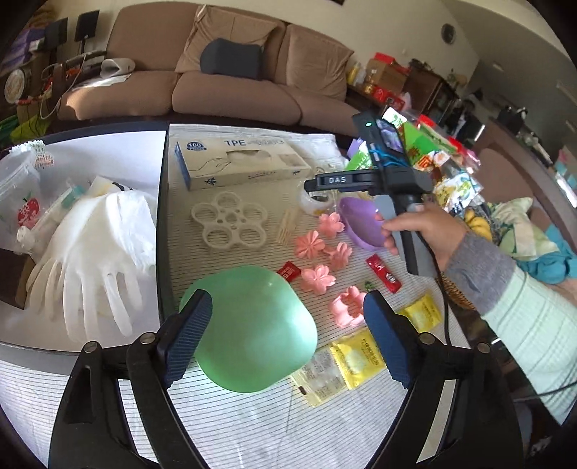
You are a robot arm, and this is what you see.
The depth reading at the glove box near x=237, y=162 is 404 mm.
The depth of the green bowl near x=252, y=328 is 225 mm.
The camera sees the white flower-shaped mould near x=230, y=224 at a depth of 302 mm.
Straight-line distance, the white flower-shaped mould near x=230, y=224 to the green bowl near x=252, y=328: 145 mm.
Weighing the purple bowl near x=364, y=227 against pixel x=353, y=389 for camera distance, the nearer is pixel x=353, y=389.
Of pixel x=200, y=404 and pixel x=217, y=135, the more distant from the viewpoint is pixel x=217, y=135.
